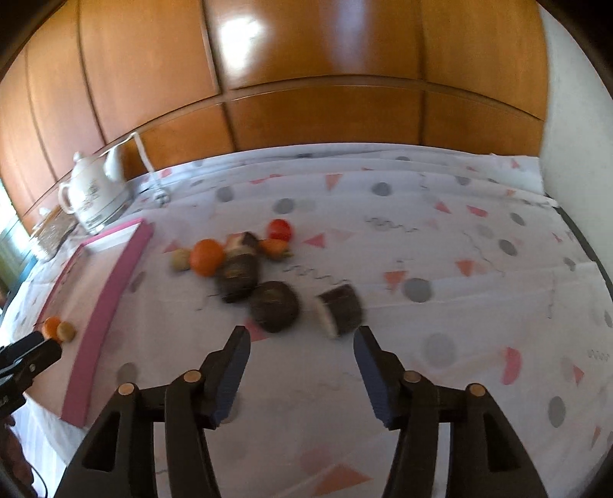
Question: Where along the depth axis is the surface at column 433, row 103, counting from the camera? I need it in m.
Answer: Approximately 0.326 m.

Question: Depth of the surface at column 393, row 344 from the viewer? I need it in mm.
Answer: It's about 165 mm away.

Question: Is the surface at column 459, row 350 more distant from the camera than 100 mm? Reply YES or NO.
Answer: YES

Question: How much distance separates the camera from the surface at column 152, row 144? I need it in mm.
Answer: Close to 429 mm.

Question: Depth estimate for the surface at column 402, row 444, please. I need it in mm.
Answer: Close to 46 mm.

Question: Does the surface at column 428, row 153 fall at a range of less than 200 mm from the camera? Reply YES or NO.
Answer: NO

